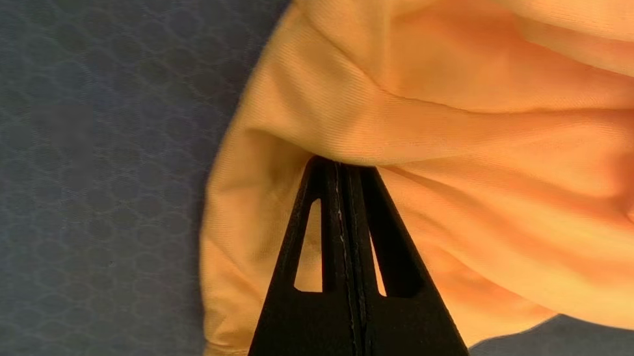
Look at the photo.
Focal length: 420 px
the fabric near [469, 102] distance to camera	4 in
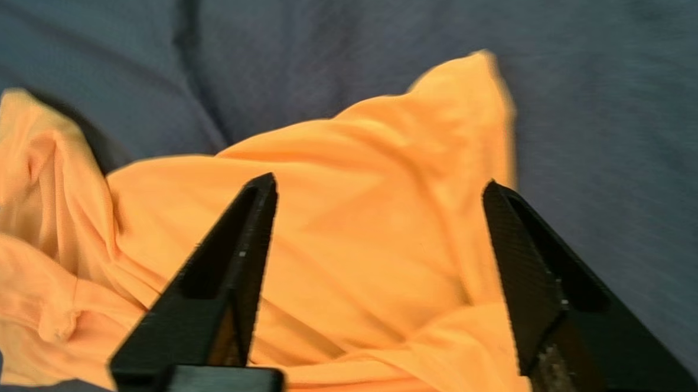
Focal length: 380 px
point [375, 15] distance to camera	9 in
